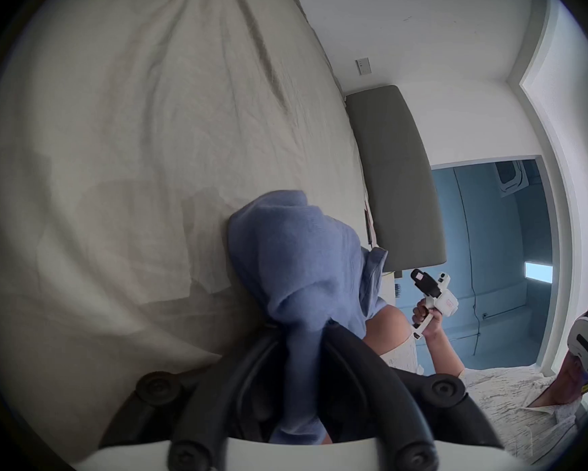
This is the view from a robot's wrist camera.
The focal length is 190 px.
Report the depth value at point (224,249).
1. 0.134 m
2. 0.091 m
2.
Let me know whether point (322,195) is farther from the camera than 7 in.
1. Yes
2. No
1.
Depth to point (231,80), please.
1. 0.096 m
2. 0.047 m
1.
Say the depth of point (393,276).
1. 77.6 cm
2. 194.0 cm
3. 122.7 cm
3.
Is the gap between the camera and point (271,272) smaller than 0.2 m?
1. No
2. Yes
2.
